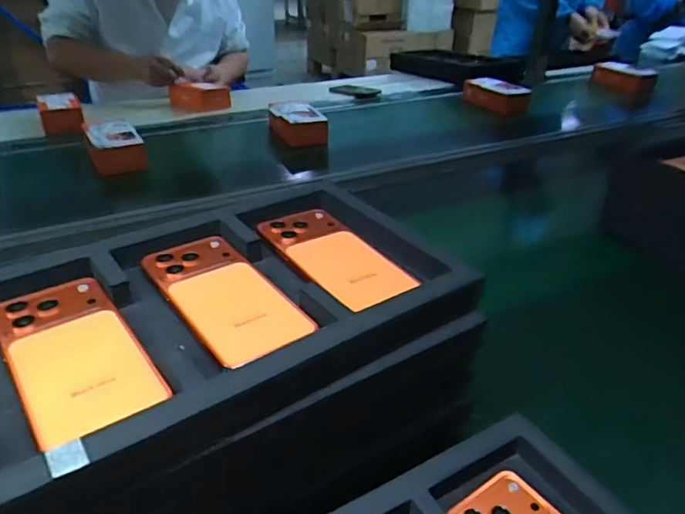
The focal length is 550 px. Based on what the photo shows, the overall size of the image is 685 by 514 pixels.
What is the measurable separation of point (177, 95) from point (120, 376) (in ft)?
4.222

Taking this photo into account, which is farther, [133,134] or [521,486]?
[133,134]

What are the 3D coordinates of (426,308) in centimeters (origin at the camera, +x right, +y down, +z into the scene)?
(6.1, 3.8, 40.3)

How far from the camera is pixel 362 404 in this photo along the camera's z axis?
0.451 metres

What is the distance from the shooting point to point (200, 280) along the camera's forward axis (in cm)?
44.4

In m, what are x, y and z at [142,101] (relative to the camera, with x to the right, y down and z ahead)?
(-0.560, -0.435, 1.540)

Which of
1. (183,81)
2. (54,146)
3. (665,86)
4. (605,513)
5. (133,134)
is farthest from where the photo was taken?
(665,86)

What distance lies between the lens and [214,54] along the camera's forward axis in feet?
5.430

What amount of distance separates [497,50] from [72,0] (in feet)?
4.724

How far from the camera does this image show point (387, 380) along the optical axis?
0.455 metres

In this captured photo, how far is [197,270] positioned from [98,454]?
0.193 metres

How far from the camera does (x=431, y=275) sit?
459mm

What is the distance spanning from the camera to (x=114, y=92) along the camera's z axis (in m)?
1.536

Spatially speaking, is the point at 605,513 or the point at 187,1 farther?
the point at 187,1

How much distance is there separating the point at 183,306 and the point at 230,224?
10.5 centimetres

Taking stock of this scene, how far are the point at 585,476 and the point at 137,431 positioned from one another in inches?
13.03

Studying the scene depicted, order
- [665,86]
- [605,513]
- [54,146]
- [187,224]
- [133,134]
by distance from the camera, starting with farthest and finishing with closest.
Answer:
[665,86], [54,146], [133,134], [187,224], [605,513]

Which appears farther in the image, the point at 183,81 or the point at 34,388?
the point at 183,81

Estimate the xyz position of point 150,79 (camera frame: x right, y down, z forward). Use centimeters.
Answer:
(-52.9, -48.8, 151.2)

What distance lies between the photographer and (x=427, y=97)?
1.691 m

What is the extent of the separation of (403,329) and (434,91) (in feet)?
4.754

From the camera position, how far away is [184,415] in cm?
30.9

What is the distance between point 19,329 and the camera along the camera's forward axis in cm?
38.6
